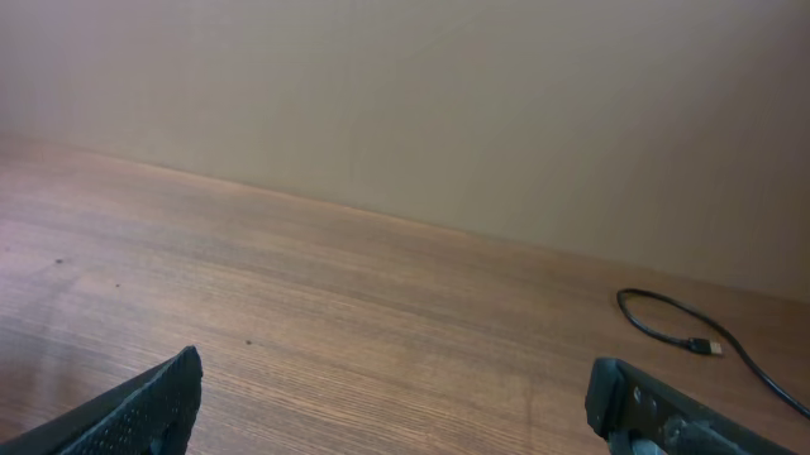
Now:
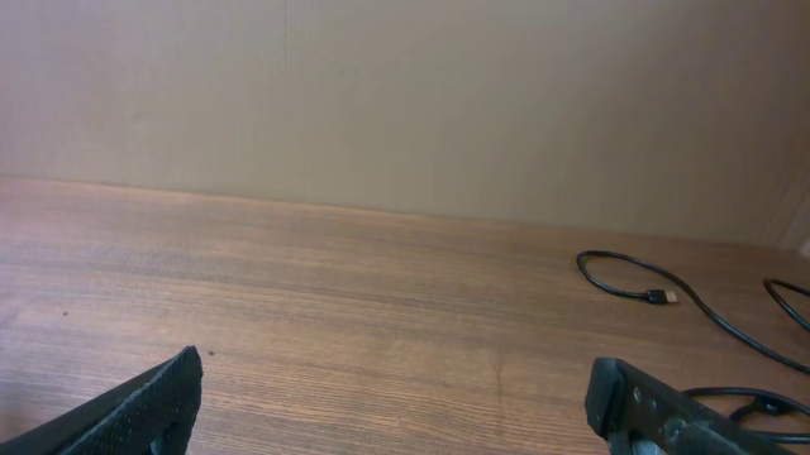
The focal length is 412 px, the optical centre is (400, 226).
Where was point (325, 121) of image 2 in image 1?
[378, 129]
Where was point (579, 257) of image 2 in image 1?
[619, 293]
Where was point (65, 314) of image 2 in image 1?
[117, 285]
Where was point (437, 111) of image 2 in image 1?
[489, 131]
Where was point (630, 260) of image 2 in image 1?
[673, 304]
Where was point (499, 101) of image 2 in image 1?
[553, 127]
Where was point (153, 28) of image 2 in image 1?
[227, 24]
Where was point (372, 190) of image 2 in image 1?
[415, 201]
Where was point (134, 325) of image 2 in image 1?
[179, 305]
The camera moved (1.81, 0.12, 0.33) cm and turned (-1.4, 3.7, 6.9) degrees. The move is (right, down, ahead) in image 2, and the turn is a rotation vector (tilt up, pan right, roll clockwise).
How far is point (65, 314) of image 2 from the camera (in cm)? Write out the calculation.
In image 1: (117, 285)
Lens distortion: small
Without the rotation = (117, 285) rotated by (1.4, -3.7, -6.9) degrees = (87, 314)
Disparity in x = 87 - 65 = 22 px
Pixels from centre = 87 - 400 = -313 px
Depth = (focal length * move right - pixels from centre * move ahead) / disparity = (412 * 1.81 - (-313) * 0.33) / 22 = (745.72 - (-103.29)) / 22 = 849.01 / 22 = 38.6 cm
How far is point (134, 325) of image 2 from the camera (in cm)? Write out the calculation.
In image 1: (179, 305)
Lens distortion: small
Without the rotation = (179, 305) rotated by (1.4, -3.7, -6.9) degrees = (156, 326)
Disparity in x = 156 - 134 = 22 px
Pixels from centre = 156 - 400 = -244 px
Depth = (focal length * move right - pixels from centre * move ahead) / disparity = (412 * 1.81 - (-244) * 0.33) / 22 = (745.72 - (-80.52)) / 22 = 826.24 / 22 = 37.6 cm
